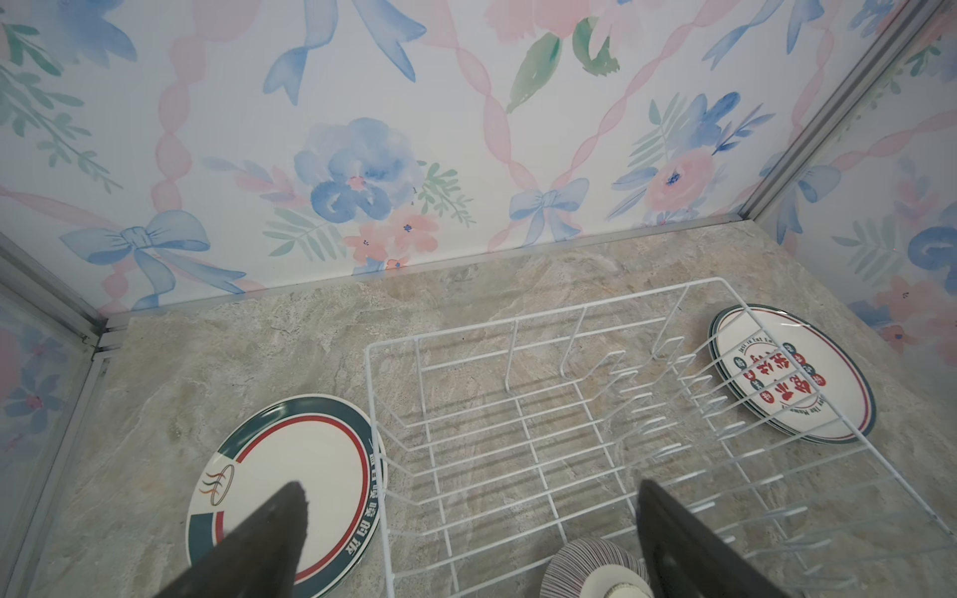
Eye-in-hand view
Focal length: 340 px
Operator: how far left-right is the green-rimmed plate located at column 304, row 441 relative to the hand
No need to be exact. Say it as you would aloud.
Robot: Eighteen centimetres left
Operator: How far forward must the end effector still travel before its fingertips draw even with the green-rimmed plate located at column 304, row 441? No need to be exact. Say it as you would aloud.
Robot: Twenty-one centimetres
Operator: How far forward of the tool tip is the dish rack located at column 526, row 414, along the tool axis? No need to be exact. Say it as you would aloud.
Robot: Twenty-six centimetres
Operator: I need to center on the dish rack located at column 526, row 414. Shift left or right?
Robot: Right
